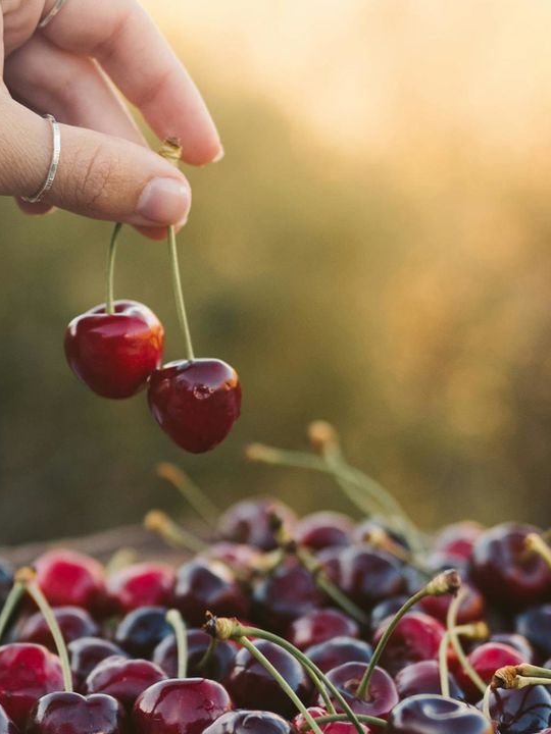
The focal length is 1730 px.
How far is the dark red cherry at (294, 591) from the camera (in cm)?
46.1
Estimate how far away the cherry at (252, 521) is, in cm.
54.6
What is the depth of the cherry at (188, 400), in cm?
41.2
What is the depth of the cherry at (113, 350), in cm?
42.5
